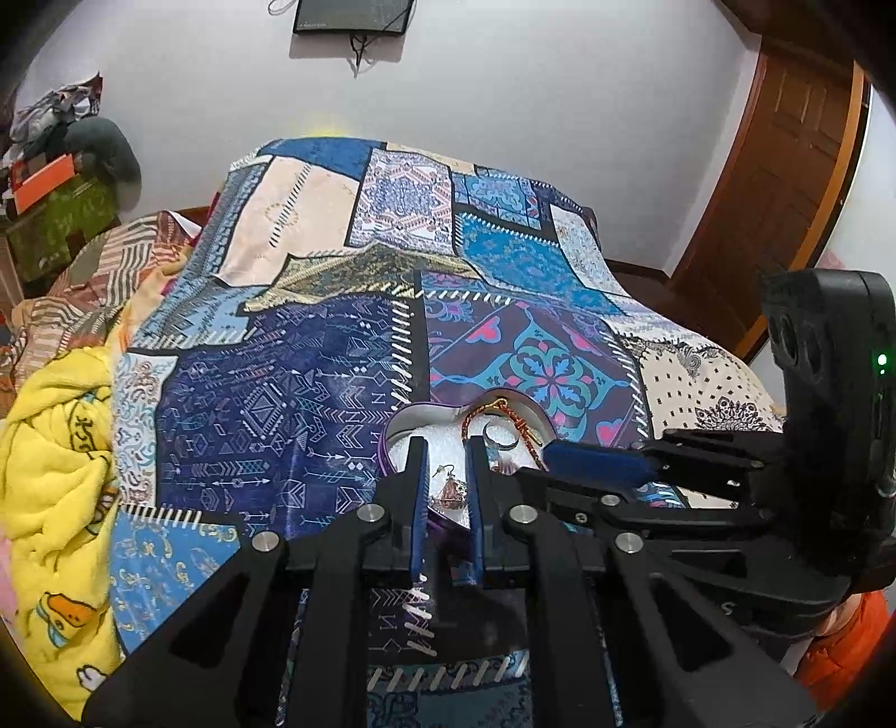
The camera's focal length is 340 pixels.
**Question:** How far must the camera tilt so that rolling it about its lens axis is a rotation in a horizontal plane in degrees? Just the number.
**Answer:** 44

